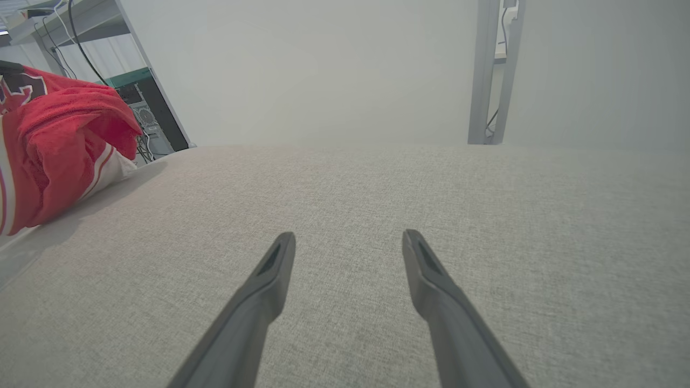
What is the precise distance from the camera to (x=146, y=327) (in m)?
0.170

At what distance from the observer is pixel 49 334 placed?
18.4 centimetres

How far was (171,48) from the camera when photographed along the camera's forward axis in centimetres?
76.8

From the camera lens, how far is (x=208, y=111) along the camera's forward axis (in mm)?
864

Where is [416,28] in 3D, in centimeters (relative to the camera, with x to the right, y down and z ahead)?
(13.7, -35.4, 49.6)

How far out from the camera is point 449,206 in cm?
20.8

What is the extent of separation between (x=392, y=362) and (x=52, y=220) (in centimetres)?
49.6

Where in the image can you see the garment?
(59,146)

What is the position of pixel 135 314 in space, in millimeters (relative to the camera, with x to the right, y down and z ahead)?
(-145, 69, 181)

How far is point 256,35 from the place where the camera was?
636 millimetres

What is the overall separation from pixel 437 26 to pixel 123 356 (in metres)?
0.623

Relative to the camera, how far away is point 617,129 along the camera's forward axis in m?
0.454

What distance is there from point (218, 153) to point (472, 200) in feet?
1.390

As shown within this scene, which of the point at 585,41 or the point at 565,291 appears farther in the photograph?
the point at 585,41

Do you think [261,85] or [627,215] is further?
[261,85]

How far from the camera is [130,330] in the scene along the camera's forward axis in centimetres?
17.1

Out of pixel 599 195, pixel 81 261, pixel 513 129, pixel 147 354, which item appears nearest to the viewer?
pixel 147 354

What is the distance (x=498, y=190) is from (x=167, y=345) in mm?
259
